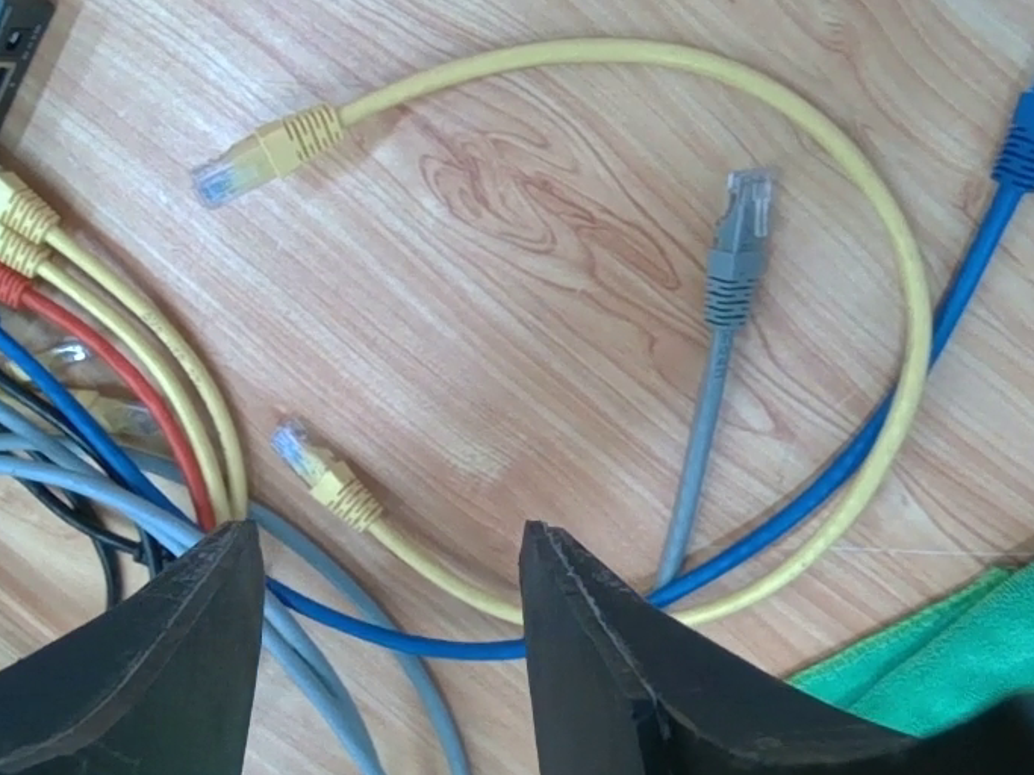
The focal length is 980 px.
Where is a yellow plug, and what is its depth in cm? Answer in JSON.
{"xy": [292, 140], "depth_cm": 26.4}
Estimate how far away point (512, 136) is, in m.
0.279
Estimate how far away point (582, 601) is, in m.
0.106
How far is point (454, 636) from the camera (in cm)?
34.1
